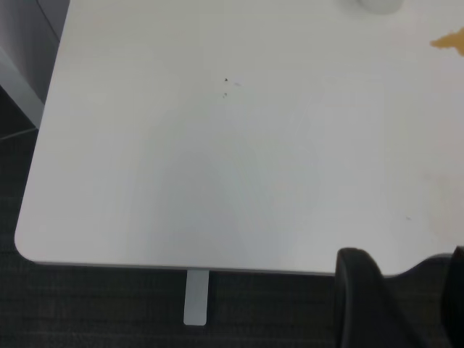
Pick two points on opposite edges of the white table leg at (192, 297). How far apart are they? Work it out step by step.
True span ~ 6.3 cm
Edge pixels: (184, 297), (206, 298)
Span in pixels = sqrt((206 - 184)**2 + (298 - 297)**2) = 22 px
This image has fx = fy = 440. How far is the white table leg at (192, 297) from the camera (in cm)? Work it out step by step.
Distance = focal length * true span / span in pixels = 440 * 6.3 / 22 = 126.0 cm
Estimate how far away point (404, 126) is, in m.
0.532
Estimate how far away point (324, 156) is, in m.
0.518
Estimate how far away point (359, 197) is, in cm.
49.8
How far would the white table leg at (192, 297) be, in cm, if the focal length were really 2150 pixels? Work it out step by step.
Distance = focal length * true span / span in pixels = 2150 * 6.3 / 22 = 615.7 cm
